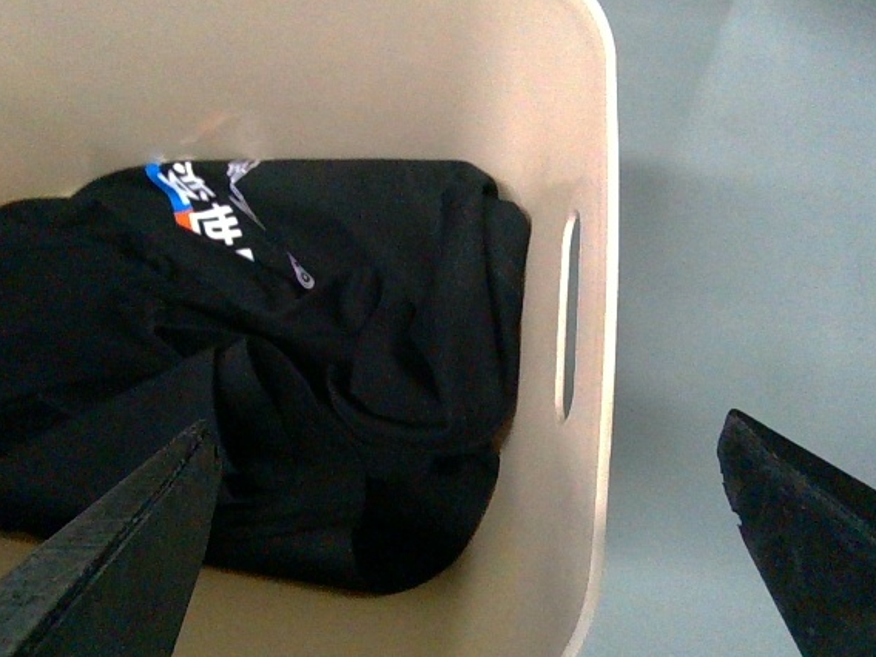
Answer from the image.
In the direction the gripper is pointing, how far off is the black printed garment at (296, 350)? (Unit: inches) Format: JSON
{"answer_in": 8.4}
Measure the sideways offset of the black printed garment at (296, 350) from the jaws. (Unit: inches) Format: JSON Count right as positive.
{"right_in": -2.8}
